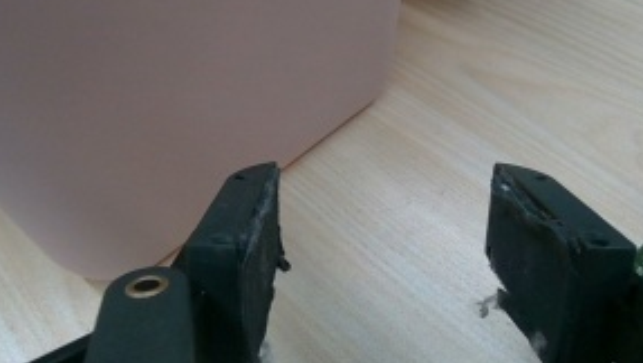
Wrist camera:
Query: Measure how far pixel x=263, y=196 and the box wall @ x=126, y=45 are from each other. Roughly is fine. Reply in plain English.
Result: I get 0.05 m.
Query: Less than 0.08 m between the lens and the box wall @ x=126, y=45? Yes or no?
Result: no
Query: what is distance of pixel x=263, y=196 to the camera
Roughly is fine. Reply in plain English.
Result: Approximately 0.09 m.
